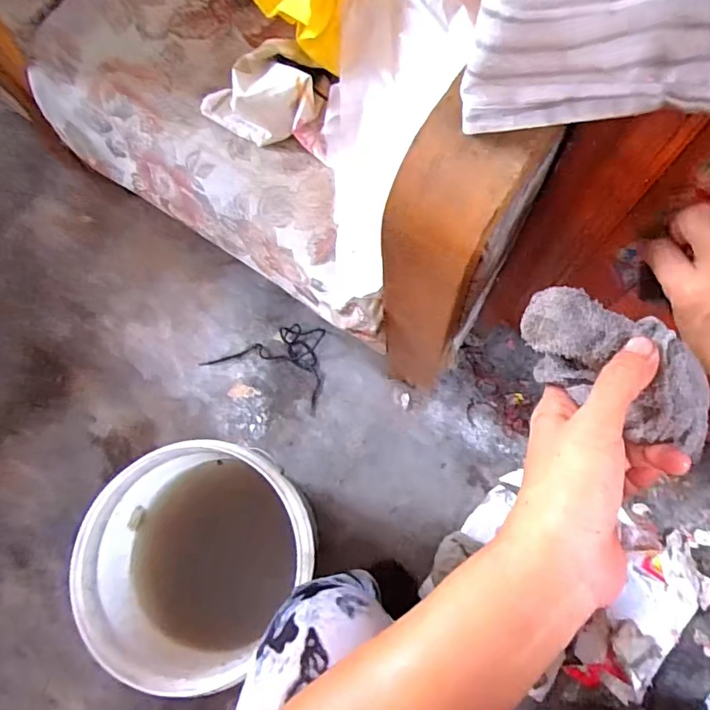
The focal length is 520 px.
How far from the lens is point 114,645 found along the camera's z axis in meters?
0.598

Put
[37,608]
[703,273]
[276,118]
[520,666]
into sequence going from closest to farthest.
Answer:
[520,666]
[703,273]
[276,118]
[37,608]

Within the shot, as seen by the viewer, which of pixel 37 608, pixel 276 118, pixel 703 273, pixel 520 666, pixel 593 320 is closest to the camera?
pixel 520 666

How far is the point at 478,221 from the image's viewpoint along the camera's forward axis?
0.344m

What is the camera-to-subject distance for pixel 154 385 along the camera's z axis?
0.871 metres

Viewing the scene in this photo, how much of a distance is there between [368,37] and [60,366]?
0.698m

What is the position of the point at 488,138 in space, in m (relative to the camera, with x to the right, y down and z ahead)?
(0.088, -0.143, 0.336)

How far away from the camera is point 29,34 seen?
0.645 metres

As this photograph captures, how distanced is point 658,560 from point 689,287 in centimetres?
57.5

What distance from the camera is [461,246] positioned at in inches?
14.17

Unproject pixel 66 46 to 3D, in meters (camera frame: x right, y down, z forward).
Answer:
(-0.363, -0.389, 0.649)

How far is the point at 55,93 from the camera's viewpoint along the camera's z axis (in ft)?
2.165

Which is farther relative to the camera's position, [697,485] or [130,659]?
[697,485]

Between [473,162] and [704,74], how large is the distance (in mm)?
131

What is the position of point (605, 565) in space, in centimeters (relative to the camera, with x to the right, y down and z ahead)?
(11.9, 10.0, 25.1)

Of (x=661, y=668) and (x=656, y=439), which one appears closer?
(x=656, y=439)

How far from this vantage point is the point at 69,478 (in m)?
0.862

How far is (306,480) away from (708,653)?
611 mm

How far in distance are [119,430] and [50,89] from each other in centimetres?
49.9

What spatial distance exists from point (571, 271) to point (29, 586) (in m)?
0.881

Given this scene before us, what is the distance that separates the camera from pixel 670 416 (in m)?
0.277

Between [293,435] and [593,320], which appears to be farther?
[293,435]

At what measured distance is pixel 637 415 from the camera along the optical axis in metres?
0.288
